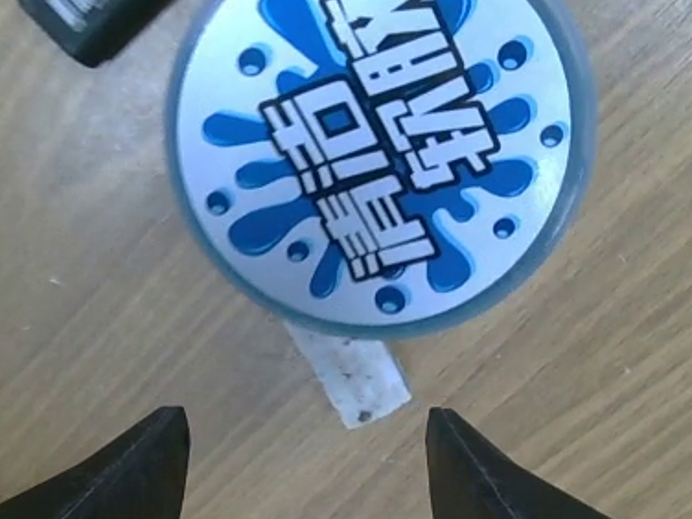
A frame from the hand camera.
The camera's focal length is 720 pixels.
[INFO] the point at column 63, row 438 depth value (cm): 21.2
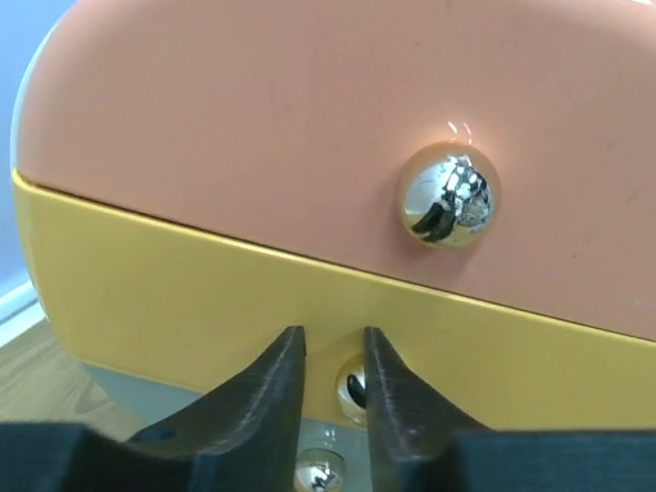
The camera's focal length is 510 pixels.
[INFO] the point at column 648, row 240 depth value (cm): 11.3
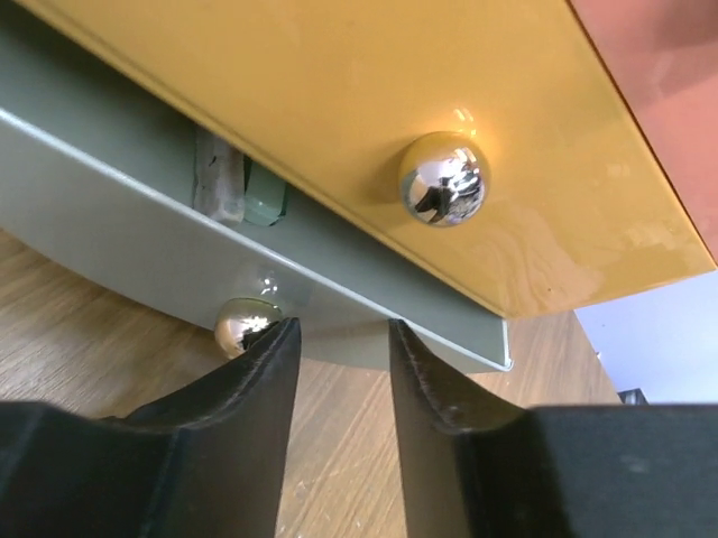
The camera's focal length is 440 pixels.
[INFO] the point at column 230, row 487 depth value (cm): 6.7
